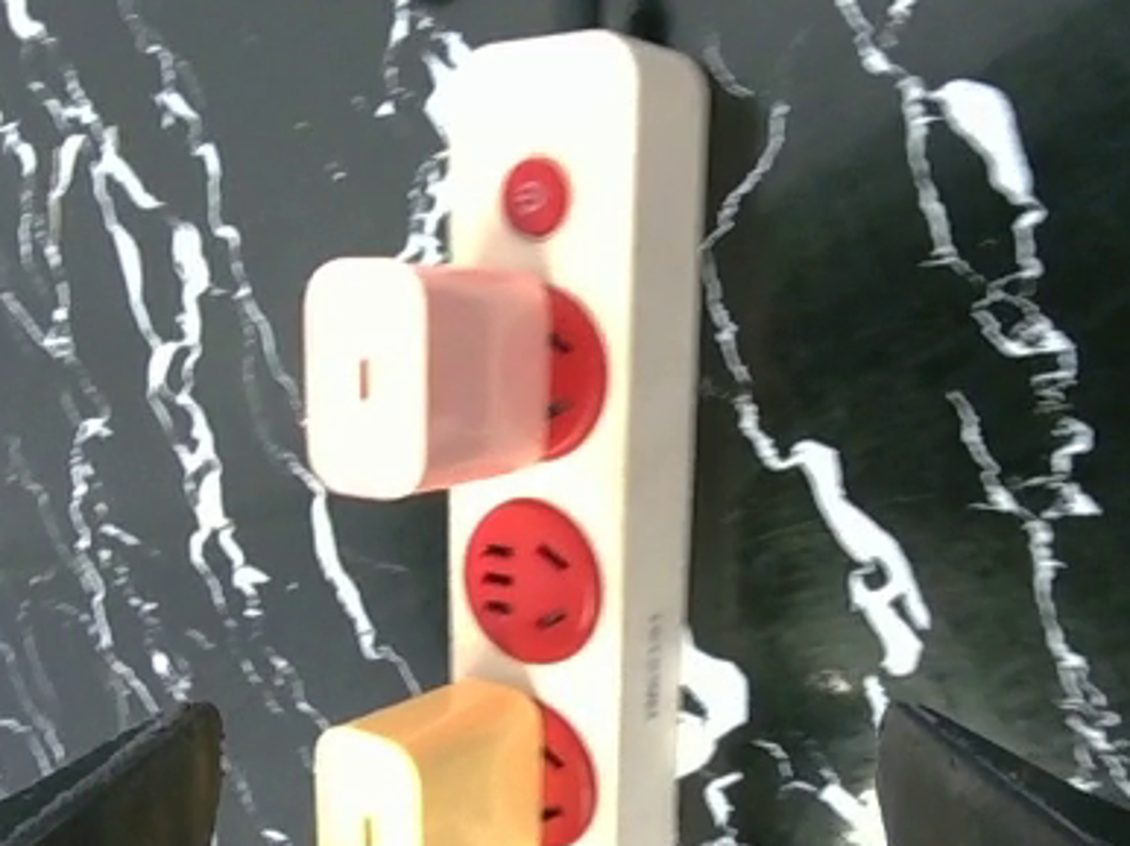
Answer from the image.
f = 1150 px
required jaw opening for the pale pink block-shaped plug at pixel (425, 355):
47 mm.
camera-to-yellow-orange block-shaped plug at pixel (425, 785) distance:
226 mm.
